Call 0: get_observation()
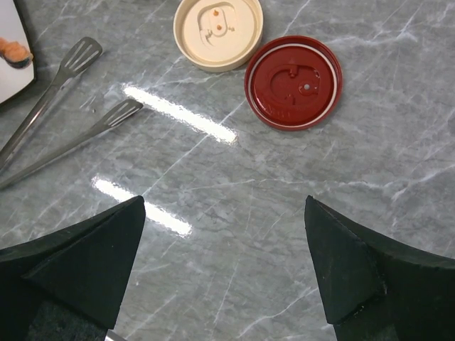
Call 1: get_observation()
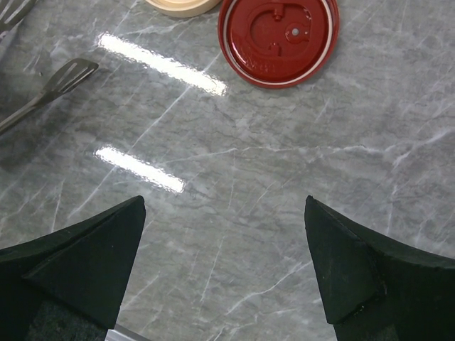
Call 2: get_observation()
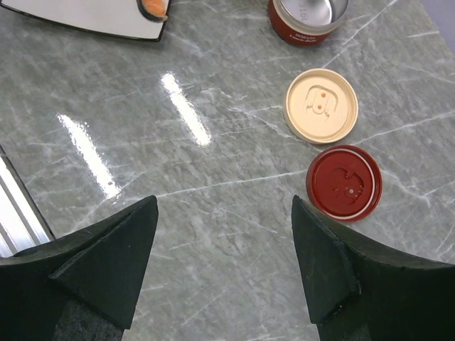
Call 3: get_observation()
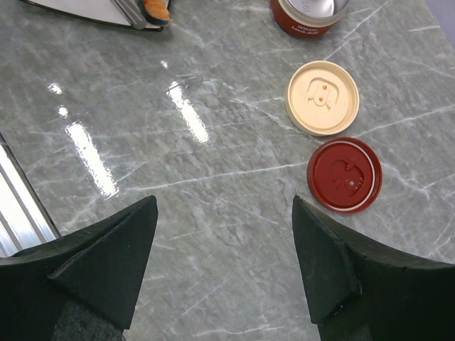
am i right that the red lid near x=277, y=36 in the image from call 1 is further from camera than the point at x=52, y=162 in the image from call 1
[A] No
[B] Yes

A

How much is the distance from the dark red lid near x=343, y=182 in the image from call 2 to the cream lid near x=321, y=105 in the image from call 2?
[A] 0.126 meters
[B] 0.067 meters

A

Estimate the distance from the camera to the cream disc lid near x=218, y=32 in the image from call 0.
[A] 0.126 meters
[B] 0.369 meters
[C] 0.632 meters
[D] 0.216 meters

B

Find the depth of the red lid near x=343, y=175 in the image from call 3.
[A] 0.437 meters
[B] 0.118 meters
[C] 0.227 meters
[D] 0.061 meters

A

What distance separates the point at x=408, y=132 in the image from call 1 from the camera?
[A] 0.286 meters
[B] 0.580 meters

A

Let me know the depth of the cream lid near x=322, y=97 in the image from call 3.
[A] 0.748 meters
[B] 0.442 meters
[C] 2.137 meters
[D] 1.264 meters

B

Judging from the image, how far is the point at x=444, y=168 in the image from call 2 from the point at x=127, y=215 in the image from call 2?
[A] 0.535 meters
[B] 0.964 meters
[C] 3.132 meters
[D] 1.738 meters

A

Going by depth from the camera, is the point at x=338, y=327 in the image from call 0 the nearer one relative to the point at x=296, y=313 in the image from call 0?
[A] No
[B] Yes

B

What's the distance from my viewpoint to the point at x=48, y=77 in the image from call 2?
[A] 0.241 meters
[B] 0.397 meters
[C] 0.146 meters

B

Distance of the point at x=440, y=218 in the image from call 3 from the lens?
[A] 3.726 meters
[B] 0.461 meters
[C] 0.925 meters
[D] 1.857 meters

B

